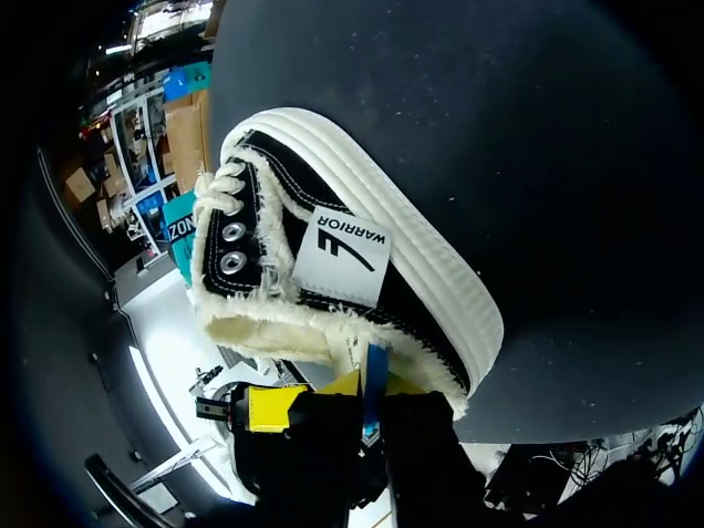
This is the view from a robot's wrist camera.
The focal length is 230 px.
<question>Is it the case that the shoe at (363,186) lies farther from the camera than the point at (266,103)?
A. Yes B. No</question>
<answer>B. No</answer>
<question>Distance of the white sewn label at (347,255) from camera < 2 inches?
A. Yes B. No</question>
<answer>B. No</answer>
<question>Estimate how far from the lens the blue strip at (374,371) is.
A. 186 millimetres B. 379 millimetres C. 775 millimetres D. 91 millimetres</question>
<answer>D. 91 millimetres</answer>
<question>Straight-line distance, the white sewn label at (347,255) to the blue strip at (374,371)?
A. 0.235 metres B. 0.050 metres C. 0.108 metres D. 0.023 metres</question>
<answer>B. 0.050 metres</answer>
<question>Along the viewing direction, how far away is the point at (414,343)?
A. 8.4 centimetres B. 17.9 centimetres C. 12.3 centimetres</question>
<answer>A. 8.4 centimetres</answer>
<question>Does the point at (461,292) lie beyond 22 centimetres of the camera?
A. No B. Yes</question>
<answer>A. No</answer>
